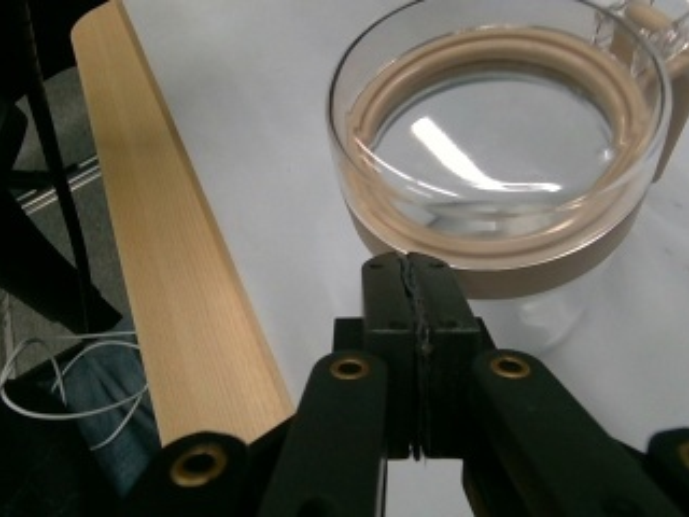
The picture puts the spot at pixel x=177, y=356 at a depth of 0.226 meters.
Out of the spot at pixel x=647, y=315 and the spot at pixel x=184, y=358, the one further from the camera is the spot at pixel x=184, y=358.
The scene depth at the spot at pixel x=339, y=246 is 0.221 meters.
